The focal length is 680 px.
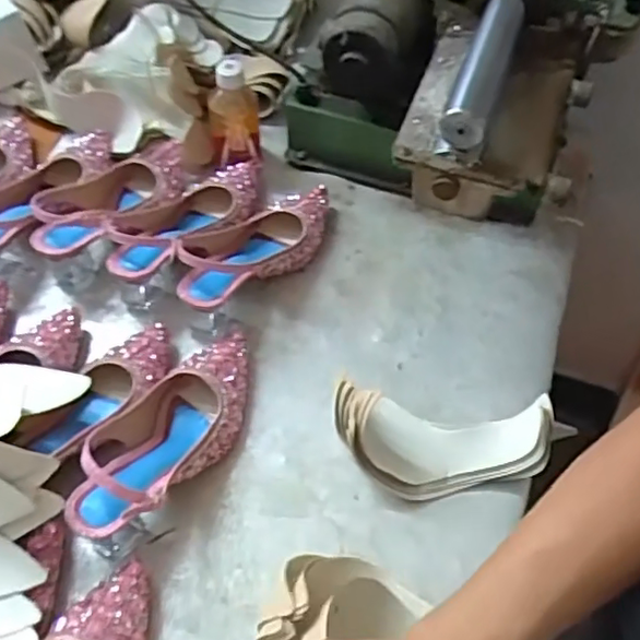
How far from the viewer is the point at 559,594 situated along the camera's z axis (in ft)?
1.167

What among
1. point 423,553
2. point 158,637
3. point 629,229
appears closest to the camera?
point 158,637

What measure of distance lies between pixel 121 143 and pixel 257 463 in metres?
0.418

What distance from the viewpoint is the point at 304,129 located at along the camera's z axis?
88.0 cm

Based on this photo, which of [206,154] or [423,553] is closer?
[423,553]

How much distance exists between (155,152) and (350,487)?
1.481ft

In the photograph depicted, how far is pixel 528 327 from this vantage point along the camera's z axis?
2.320ft

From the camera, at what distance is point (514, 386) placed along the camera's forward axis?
2.176ft

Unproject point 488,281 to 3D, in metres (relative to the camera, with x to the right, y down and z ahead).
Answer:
(0.185, -0.043, 0.746)

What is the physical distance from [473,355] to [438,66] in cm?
27.9

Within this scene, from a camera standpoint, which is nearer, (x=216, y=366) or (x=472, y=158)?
(x=472, y=158)

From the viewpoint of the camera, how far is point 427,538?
59.3 cm

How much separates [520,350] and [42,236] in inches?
19.46

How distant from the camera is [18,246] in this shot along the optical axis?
0.732 meters

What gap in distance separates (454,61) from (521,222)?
237 millimetres

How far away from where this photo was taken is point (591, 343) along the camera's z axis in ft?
3.994

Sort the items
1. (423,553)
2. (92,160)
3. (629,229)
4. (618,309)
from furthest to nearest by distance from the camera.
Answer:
(618,309) > (629,229) > (92,160) > (423,553)

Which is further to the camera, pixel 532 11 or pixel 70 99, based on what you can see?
pixel 70 99

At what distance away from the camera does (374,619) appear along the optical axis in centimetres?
51.1

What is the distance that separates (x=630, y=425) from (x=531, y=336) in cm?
32.6

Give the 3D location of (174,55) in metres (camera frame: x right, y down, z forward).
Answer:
(-0.176, -0.319, 0.818)

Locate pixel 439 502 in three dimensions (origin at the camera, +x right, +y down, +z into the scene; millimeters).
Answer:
(106, 162, 602)

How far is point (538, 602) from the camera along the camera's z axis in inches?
14.09
